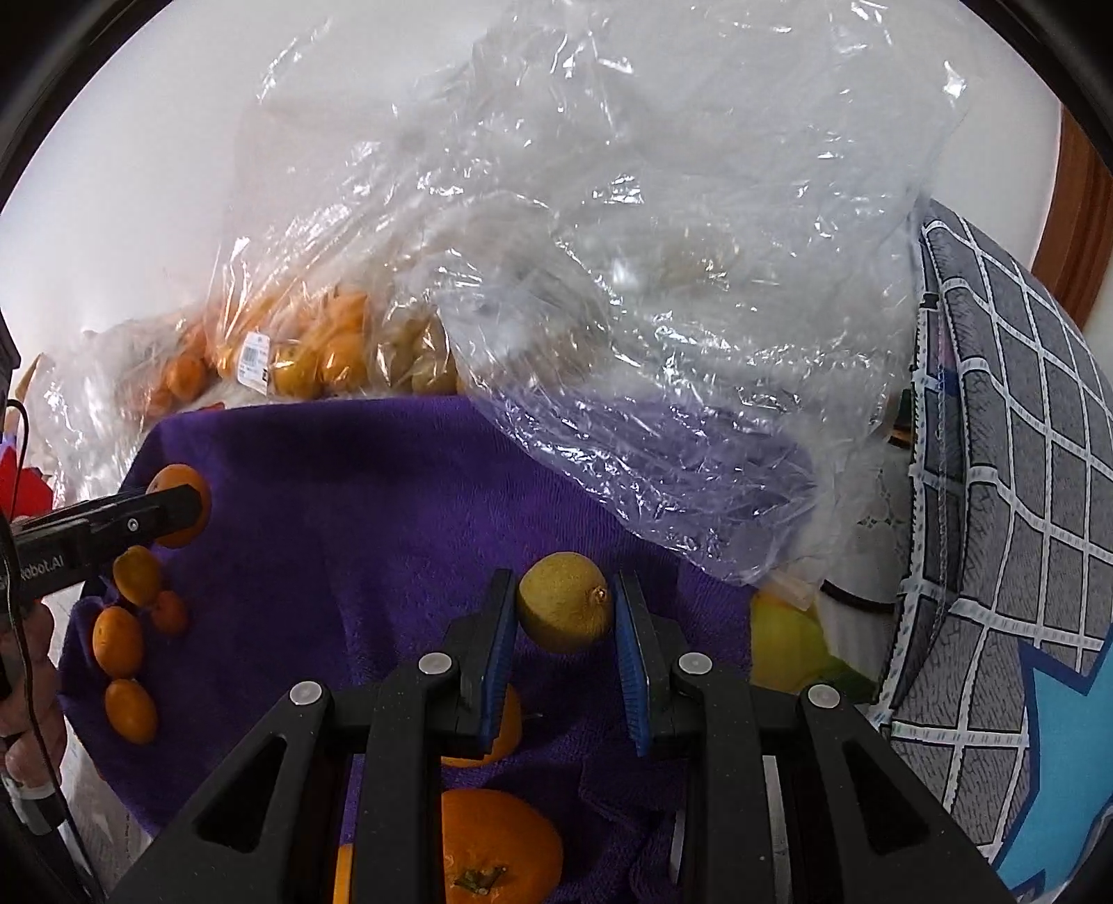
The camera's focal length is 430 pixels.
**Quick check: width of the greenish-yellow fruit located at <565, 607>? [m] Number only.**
0.025

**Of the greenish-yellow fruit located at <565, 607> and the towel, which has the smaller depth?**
greenish-yellow fruit

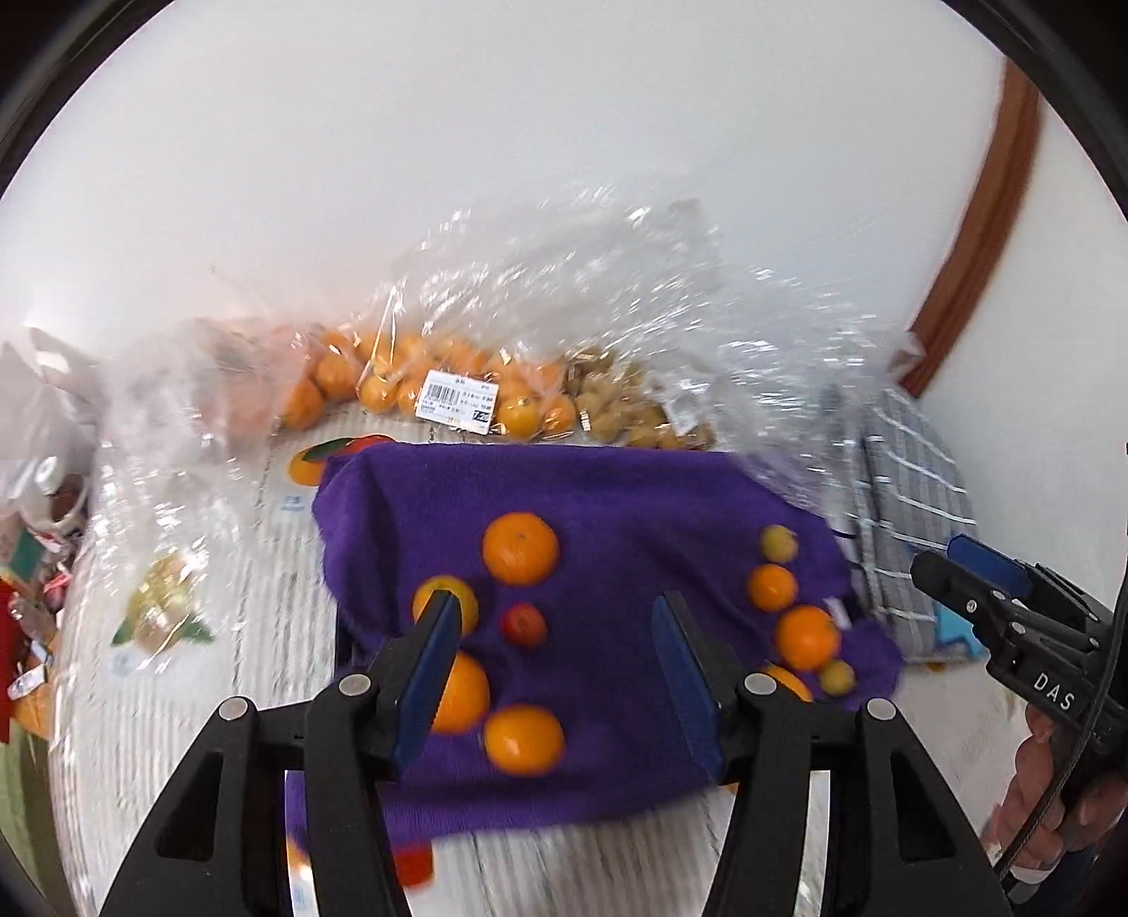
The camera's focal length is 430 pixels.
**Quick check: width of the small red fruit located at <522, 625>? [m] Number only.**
0.025

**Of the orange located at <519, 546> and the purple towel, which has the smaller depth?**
orange

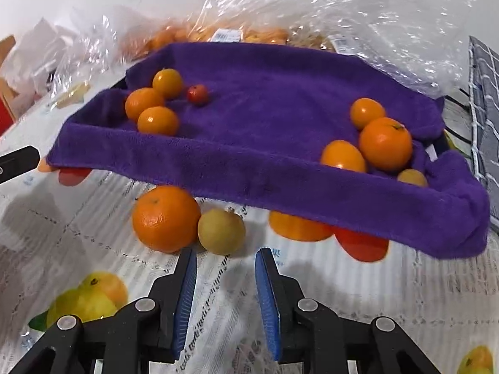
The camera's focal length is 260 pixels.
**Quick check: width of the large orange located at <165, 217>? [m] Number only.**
0.039

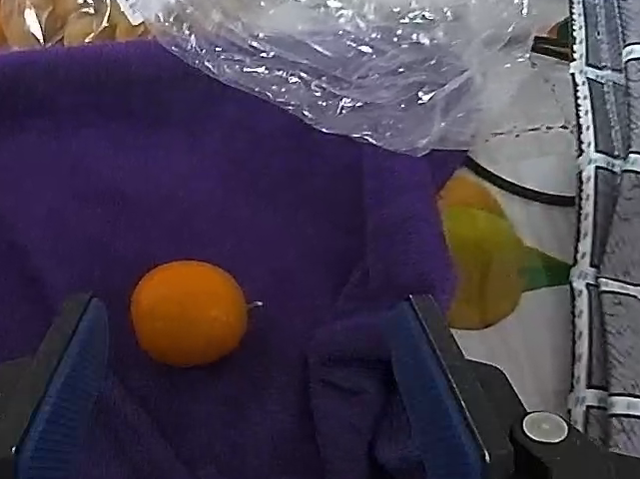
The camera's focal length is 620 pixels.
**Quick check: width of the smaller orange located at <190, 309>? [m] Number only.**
0.033

